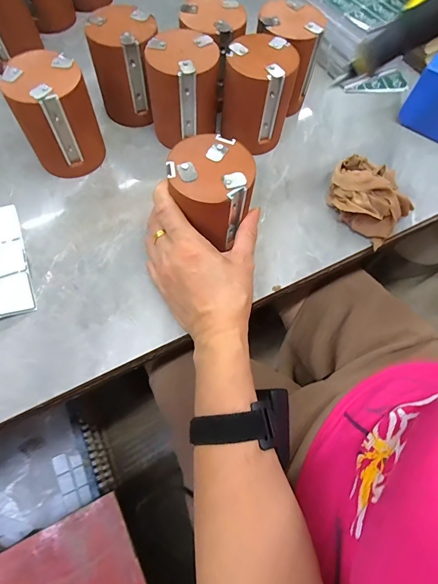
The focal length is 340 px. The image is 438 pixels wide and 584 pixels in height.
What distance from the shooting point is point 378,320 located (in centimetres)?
43.4

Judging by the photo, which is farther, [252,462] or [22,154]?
[22,154]

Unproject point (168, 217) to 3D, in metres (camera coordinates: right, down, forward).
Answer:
(-0.043, -0.064, 0.293)

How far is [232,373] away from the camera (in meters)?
0.273

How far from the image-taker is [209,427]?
0.256 meters

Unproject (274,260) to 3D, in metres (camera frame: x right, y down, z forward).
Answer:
(0.062, -0.034, 0.378)

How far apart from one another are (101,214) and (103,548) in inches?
17.87

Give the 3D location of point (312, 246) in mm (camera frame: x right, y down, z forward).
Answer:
(106, -52, 390)

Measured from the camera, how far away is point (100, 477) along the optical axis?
767mm

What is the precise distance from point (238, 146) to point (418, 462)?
28.3 centimetres

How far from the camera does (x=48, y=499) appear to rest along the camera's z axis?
30.02 inches

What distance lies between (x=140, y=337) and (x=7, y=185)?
0.804ft

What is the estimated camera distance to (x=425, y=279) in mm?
1167

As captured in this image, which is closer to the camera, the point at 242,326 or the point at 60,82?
the point at 242,326

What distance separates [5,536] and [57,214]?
0.831 m

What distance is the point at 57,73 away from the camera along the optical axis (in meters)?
0.334

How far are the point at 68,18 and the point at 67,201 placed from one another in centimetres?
35.7

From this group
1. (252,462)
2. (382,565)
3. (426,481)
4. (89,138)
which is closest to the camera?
(382,565)

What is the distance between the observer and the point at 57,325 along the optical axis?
33.4cm

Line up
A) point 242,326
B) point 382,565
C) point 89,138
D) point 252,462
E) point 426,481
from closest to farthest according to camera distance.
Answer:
1. point 382,565
2. point 426,481
3. point 252,462
4. point 242,326
5. point 89,138

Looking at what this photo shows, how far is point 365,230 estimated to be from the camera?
392 mm

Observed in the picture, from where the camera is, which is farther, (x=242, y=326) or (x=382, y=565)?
(x=242, y=326)

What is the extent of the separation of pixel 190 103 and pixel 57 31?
32.2cm
